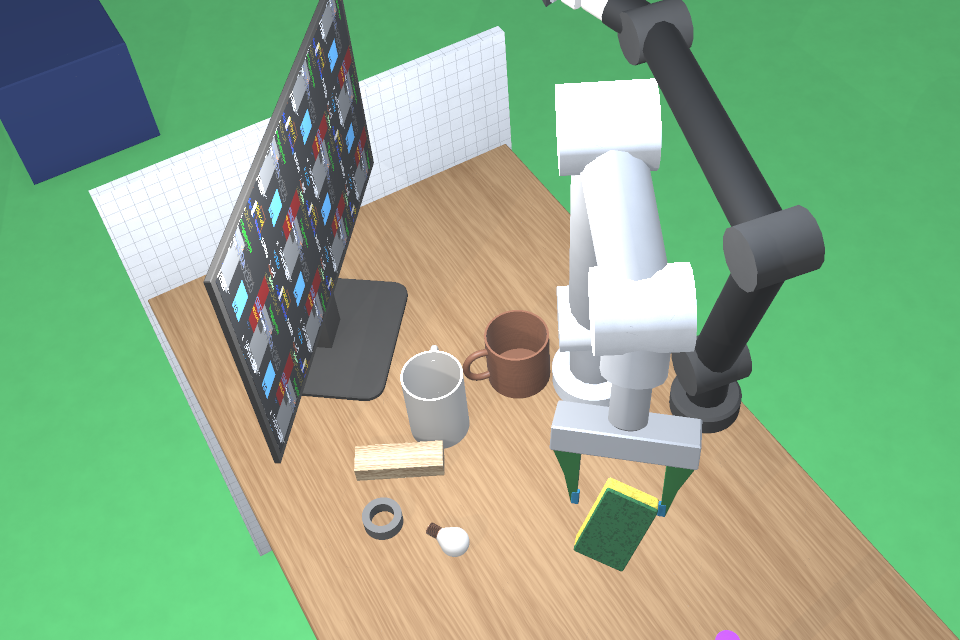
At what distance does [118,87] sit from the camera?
121.24 inches

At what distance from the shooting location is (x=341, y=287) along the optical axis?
5.526 feet

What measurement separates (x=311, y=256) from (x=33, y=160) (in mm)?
1979

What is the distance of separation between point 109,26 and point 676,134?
5.272 ft

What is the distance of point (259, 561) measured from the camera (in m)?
2.338

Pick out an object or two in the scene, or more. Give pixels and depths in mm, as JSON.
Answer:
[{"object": "block", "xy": [399, 460], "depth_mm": 1461}]

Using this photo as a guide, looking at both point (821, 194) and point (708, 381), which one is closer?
point (708, 381)

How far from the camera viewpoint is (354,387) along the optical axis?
1561 mm

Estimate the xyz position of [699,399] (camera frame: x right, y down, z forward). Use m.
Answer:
(0.290, 0.105, 1.458)

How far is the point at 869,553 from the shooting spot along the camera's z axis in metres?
1.357

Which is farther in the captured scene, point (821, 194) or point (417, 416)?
point (821, 194)

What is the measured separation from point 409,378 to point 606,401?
269 millimetres

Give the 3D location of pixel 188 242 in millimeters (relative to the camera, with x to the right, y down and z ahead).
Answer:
(-443, -118, 1674)

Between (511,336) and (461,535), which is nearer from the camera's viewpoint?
(461,535)

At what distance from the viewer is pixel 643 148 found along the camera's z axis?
3.395 feet

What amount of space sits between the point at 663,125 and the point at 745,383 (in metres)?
0.918

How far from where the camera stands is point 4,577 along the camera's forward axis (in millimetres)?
2356

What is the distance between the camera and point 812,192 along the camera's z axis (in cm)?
292.2
